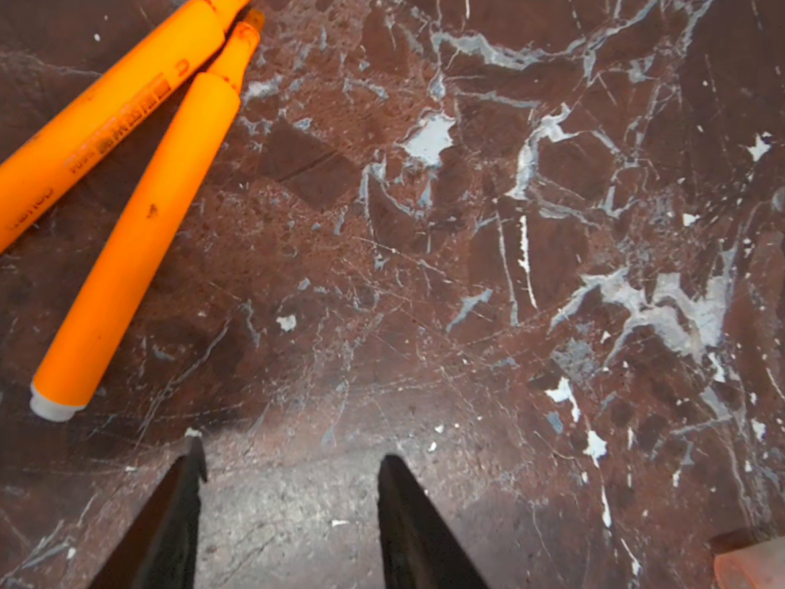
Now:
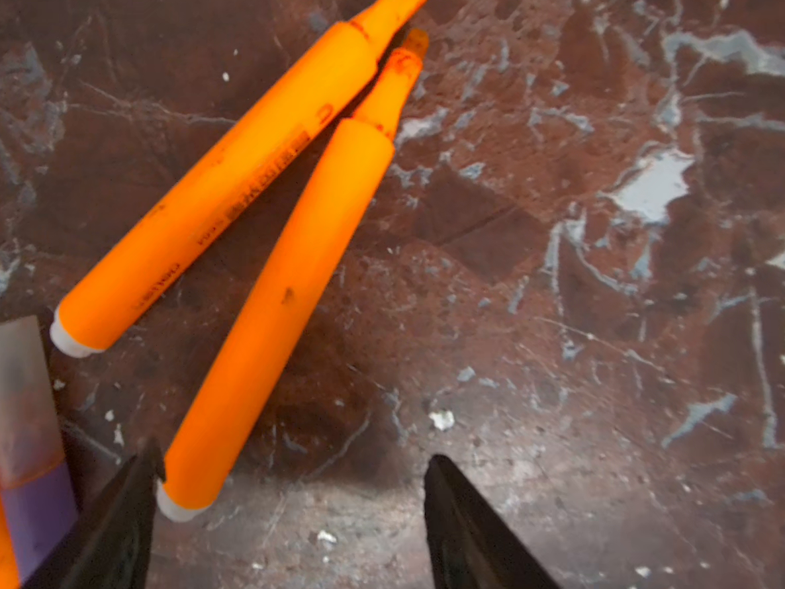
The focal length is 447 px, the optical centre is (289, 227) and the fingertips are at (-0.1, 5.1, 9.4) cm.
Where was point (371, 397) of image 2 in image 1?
[229, 307]
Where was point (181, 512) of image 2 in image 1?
[58, 410]
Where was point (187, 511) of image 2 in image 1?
[64, 409]
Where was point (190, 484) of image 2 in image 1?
[66, 383]
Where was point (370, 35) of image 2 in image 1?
[218, 9]
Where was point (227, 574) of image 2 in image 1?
[101, 480]
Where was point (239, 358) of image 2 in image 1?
[112, 269]
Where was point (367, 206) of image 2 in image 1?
[220, 145]
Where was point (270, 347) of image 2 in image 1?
[139, 258]
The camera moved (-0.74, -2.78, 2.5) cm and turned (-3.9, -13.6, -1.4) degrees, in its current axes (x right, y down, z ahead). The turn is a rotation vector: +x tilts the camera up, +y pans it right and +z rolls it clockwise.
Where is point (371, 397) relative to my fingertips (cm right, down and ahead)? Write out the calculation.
Match in image 1: (229, 307)
Lens distortion: small
Corrected for the turn = (229, 307) rotated by (3.9, 13.6, 1.4) degrees = (334, 275)
Parallax in y = 275 - 397 = -122 px
Pixels from centre = 275 - 227 = 48 px
Depth = (focal length * move down - pixels from centre * move ahead) / parallax = (447 * (-2.78) - 48 * 2.5) / (-122) = (-1242.66 - 120) / (-122) = -1362.66 / (-122) = 11.2 cm
Right of the camera ≈ 2.0 cm
Down from the camera ≈ 4.0 cm
Offset = (right, down, depth) - fingertips = (2.0, 4.0, 11.2) - (-0.1, 5.1, 9.4) = (2.1, -1.1, 1.8) cm
Between the fingers? no
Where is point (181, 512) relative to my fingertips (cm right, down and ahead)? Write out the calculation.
Match in image 1: (58, 410)
Lens distortion: small
Corrected for the turn = (58, 410) rotated by (3.9, 13.6, 1.4) degrees = (180, 358)
Parallax in y = 358 - 512 = -154 px
Pixels from centre = 358 - 227 = 131 px
Depth = (focal length * move down - pixels from centre * move ahead) / parallax = (447 * (-2.78) - 131 * 2.5) / (-154) = (-1242.66 - 327.5) / (-154) = -1570.16 / (-154) = 10.2 cm
Right of the camera ≈ -2.5 cm
Down from the camera ≈ 6.1 cm
Offset = (right, down, depth) - fingertips = (-2.5, 6.1, 10.2) - (-0.1, 5.1, 9.4) = (-2.4, 1.0, 0.8) cm
Between the fingers? maybe
